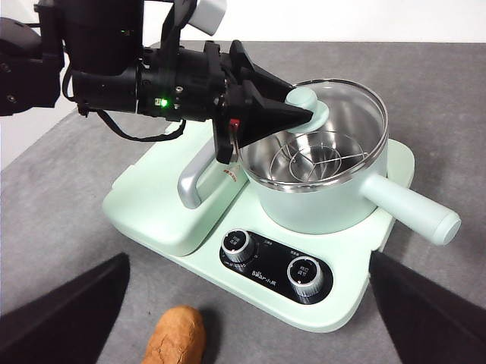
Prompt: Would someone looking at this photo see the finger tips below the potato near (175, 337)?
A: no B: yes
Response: A

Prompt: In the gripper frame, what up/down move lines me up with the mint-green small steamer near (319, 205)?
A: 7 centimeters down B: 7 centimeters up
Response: A

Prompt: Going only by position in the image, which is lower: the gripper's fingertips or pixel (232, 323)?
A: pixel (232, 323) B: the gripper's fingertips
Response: A

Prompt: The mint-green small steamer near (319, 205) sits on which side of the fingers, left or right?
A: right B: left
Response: A

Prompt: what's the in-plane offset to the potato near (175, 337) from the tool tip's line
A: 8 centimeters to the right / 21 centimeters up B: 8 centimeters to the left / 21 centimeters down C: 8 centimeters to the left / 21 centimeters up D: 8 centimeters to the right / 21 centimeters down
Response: B

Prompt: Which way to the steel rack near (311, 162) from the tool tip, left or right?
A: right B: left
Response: A

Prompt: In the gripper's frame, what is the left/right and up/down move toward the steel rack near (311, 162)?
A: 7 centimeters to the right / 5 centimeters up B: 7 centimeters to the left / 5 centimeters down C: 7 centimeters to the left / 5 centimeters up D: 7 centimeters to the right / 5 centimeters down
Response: D

